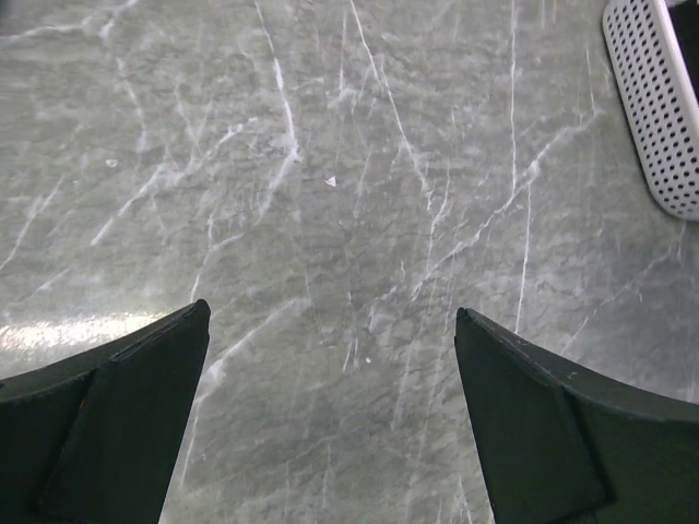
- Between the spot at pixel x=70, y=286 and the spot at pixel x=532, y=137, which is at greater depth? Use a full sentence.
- Of the spot at pixel x=70, y=286 and the spot at pixel x=532, y=137, the more remote from the camera is the spot at pixel x=532, y=137.
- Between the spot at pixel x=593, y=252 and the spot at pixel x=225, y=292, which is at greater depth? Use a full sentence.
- Of the spot at pixel x=593, y=252 and the spot at pixel x=225, y=292, the more remote from the camera is the spot at pixel x=593, y=252.
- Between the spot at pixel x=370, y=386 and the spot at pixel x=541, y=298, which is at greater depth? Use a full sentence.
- Of the spot at pixel x=370, y=386 and the spot at pixel x=541, y=298, the more remote from the camera is the spot at pixel x=541, y=298.
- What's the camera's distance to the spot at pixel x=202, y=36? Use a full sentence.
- The z-distance from the camera to the spot at pixel x=202, y=36 is 14.8in.
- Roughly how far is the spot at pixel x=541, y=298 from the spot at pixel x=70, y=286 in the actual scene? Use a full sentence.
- Taking depth into account, the spot at pixel x=541, y=298 and the spot at pixel x=70, y=286 are 16.1in apart.
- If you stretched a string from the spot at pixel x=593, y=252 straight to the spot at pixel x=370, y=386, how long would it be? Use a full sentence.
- The estimated distance from the spot at pixel x=370, y=386 to the spot at pixel x=593, y=252 is 11.5in.
